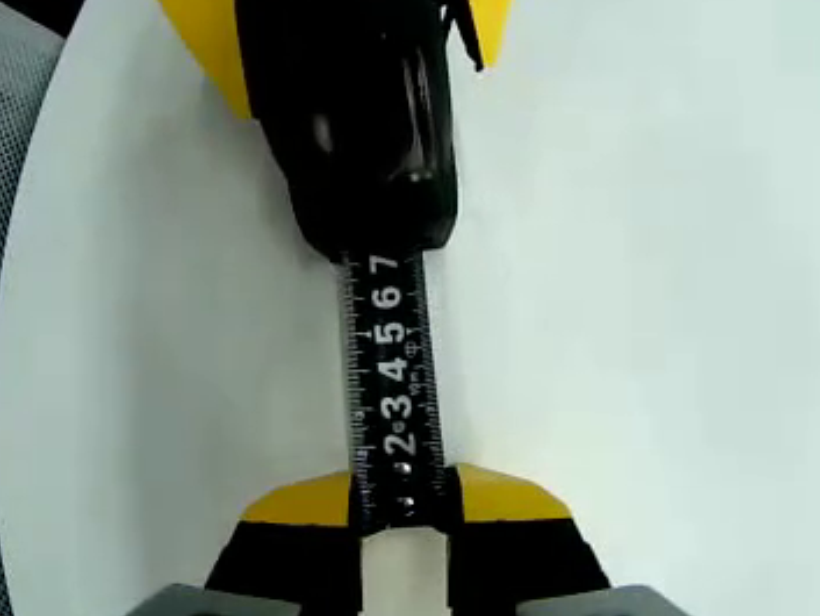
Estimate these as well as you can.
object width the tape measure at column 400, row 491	2.2 centimetres
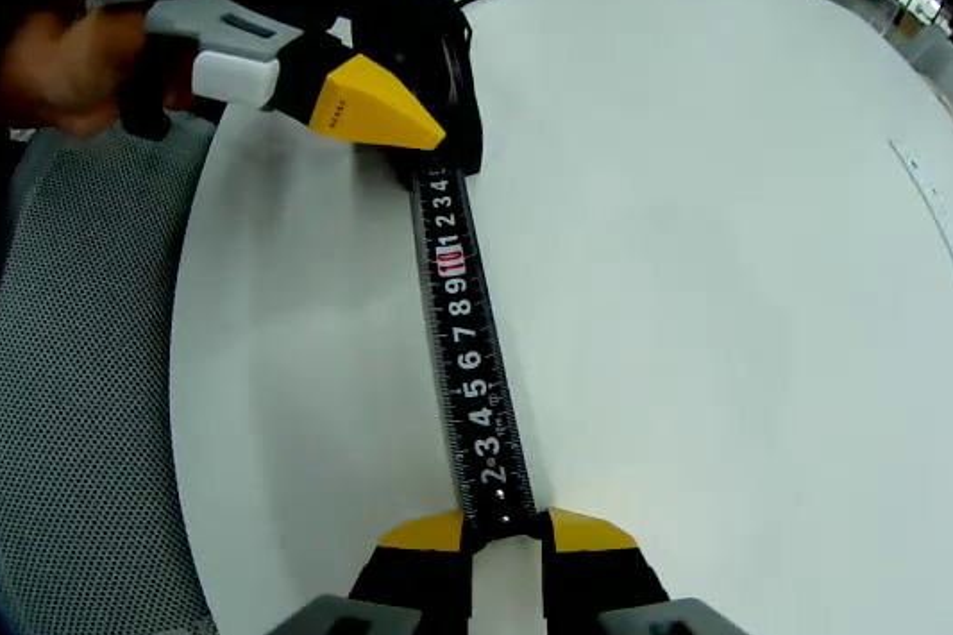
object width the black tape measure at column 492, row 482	2.2 centimetres
